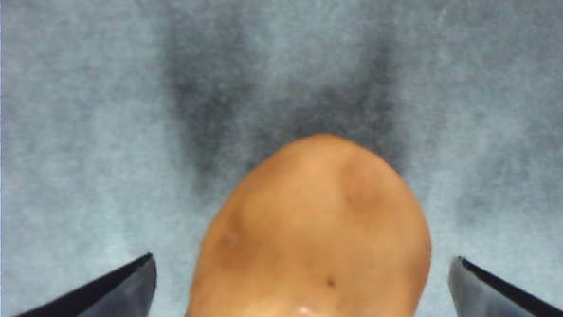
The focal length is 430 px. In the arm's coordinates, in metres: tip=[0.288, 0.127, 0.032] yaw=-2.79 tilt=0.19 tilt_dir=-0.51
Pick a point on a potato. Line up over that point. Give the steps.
Potato: pixel (308, 270)
Where the gripper would land: (310, 265)
Offset right in the picture ≈ 0.003 m
Offset up in the picture ≈ 0.011 m
Picture right, in the arm's axes = (cos(yaw), sin(yaw)) = (cos(-2.79), sin(-2.79)) = (-0.939, -0.344)
Picture up, in the arm's axes = (-sin(yaw), cos(yaw)) = (0.344, -0.939)
Move = offset right · picture right + offset up · picture up = 0.003 · (-0.939, -0.344) + 0.011 · (0.344, -0.939) = (0.001, -0.011) m
Goal = tip + move = (0.288, 0.127) + (0.001, -0.011) = (0.289, 0.116) m
Distance to move = √(0.001² + (-0.011)²) = 0.011 m
Already lined up (within 0.02 m)? 0.011 < 0.02, so yes
